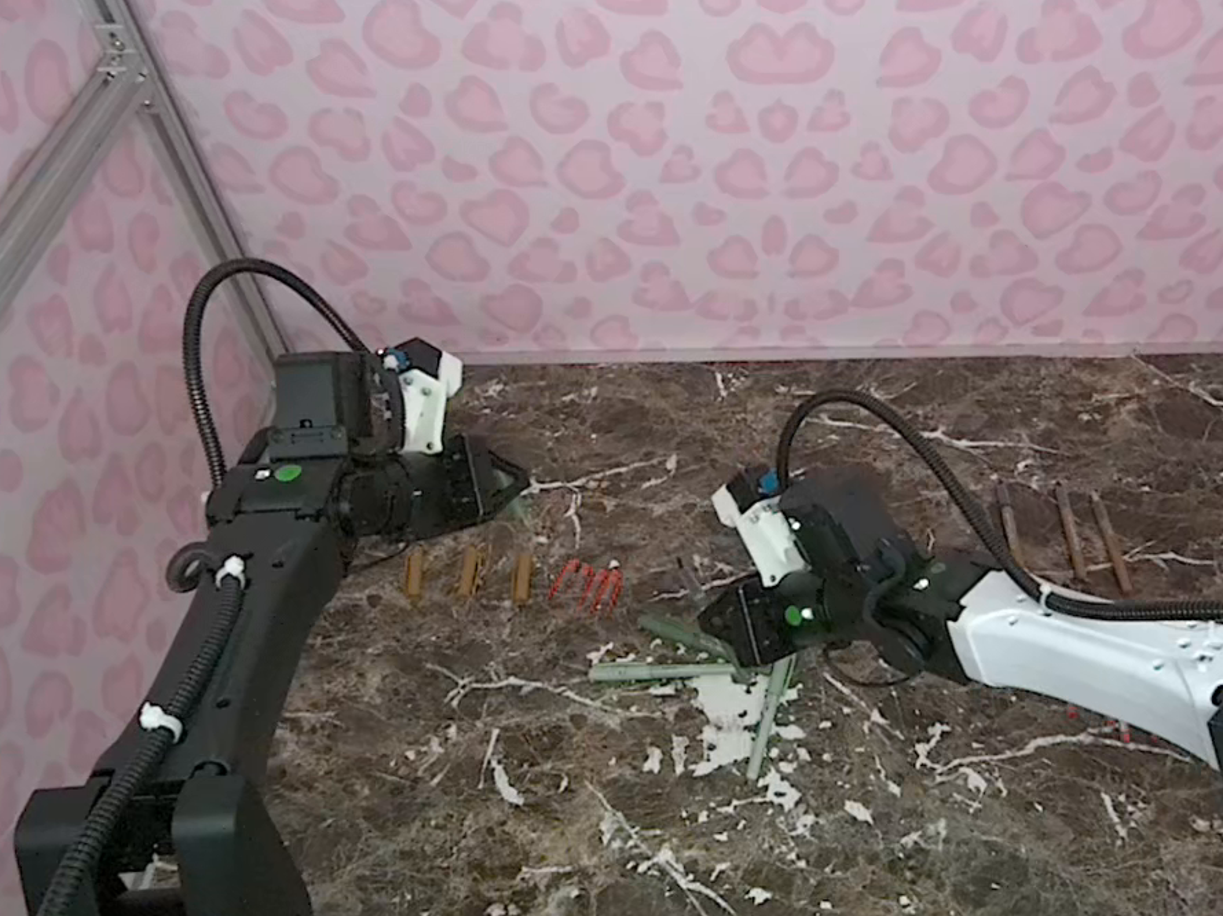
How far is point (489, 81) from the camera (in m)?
1.004
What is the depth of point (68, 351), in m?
0.892
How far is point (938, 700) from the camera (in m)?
0.951
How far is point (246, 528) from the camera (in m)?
0.574
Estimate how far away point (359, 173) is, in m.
1.076
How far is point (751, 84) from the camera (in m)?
1.006
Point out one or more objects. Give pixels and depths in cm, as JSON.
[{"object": "green pen", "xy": [605, 670], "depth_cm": 96.5}]
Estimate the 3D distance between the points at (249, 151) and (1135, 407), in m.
1.001
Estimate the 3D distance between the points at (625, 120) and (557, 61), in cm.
8.8
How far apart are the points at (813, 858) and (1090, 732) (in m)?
0.278
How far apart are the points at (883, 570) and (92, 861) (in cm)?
47.1
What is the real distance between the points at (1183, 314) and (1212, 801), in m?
0.592
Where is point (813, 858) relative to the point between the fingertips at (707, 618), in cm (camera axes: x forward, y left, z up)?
-1.5, -8.9, -19.9
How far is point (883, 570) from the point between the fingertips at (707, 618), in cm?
22.1
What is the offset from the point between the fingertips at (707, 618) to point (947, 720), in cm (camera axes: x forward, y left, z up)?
6.0, -21.7, -10.3
